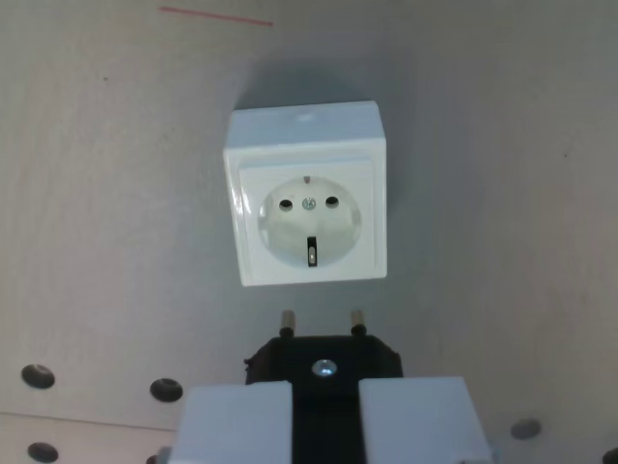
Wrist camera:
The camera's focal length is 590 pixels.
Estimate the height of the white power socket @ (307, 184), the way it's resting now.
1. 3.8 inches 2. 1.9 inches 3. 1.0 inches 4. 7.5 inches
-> 2. 1.9 inches
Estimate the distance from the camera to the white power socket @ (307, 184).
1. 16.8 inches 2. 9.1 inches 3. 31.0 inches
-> 2. 9.1 inches
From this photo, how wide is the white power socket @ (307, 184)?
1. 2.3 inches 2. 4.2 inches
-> 1. 2.3 inches
